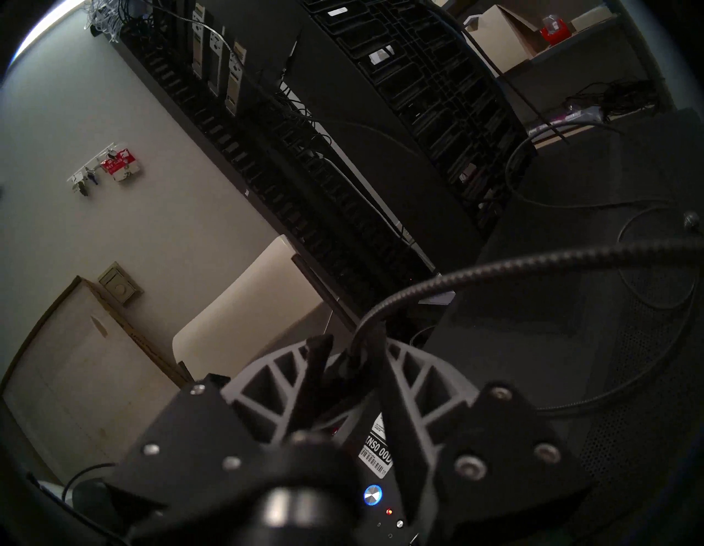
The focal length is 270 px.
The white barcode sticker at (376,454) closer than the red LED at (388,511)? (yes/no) no
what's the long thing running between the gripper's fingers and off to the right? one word cable
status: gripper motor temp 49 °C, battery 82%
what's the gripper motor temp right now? 49 °c
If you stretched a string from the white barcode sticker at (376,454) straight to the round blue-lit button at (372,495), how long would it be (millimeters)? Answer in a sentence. The vector from the white barcode sticker at (376,454) to the round blue-lit button at (372,495) has a length of 38 mm.
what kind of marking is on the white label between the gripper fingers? it has a barcode with some black printed text.
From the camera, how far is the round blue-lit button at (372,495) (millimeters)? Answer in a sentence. Seen from the camera, the round blue-lit button at (372,495) lies at a depth of 197 mm.
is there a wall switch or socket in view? yes, there's a beige one on the wall at the left.
